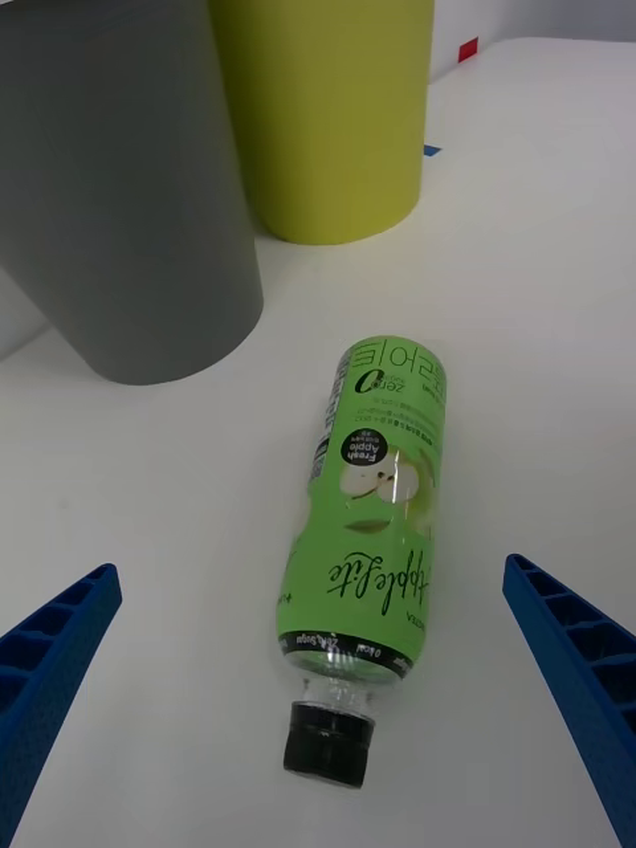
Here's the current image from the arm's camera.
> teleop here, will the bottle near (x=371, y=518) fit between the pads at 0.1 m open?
Yep
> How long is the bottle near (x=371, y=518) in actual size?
0.201 m
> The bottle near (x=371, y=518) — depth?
0.216 m
